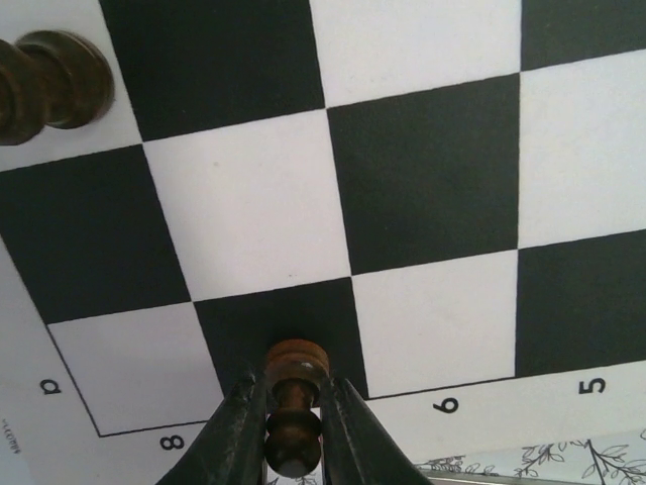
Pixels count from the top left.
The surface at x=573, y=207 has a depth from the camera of 9.8 cm.
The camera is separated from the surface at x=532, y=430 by 12.3 cm.
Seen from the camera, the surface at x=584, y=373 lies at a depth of 11.7 cm.
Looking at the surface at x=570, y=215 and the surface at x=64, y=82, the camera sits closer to the surface at x=64, y=82.
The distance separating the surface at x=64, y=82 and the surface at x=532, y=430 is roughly 13.7 cm.
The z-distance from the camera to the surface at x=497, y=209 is 9.6 cm.
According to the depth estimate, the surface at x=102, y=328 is 10.1 cm from the camera.
